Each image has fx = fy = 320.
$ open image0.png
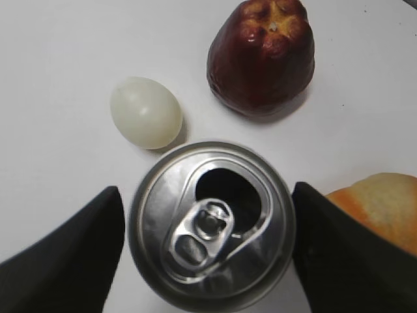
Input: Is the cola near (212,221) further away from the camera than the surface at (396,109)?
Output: No.
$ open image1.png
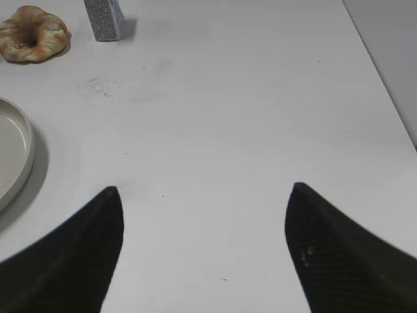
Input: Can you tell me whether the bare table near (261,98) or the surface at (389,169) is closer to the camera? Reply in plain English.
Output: Of the bare table near (261,98) and the surface at (389,169), the one in front from the camera's view is the surface at (389,169).
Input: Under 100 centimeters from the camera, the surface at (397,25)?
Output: Yes.
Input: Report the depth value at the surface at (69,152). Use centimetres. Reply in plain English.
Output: As far as I can tell, the surface at (69,152) is 39.2 centimeters from the camera.
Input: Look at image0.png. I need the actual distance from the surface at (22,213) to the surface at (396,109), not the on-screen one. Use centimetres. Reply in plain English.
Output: The segment joining the surface at (22,213) and the surface at (396,109) has a length of 28.4 centimeters.
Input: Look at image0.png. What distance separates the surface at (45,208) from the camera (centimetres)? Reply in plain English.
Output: Relative to the camera, the surface at (45,208) sits at a depth of 24.1 centimeters.
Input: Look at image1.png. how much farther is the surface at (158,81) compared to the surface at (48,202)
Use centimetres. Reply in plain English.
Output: Compared with the surface at (48,202), the surface at (158,81) is farther from the lens by 11.3 centimeters.
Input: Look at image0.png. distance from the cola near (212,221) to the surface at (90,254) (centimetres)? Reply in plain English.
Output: The distance from the cola near (212,221) to the surface at (90,254) is 3.6 centimeters.
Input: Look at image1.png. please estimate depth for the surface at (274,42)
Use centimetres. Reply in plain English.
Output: The surface at (274,42) has a depth from the camera of 51.3 centimeters.
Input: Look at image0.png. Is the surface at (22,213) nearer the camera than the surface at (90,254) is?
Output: No.
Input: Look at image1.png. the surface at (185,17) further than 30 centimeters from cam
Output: Yes.
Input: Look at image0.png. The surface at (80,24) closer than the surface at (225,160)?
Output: No.
